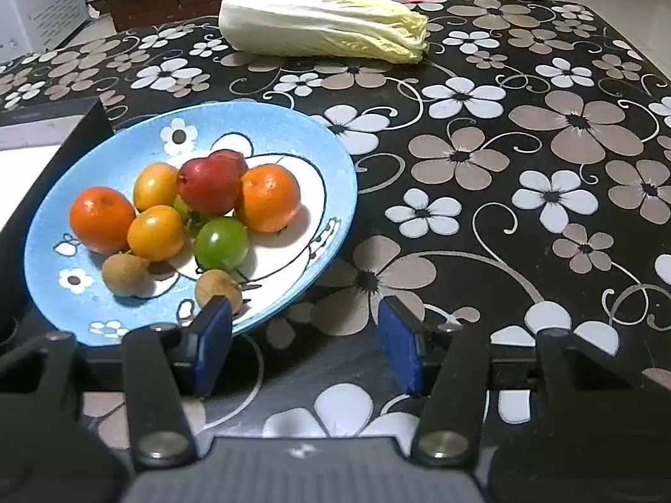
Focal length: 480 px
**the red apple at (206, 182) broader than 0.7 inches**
yep

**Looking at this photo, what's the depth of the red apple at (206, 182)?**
approx. 25.4 centimeters

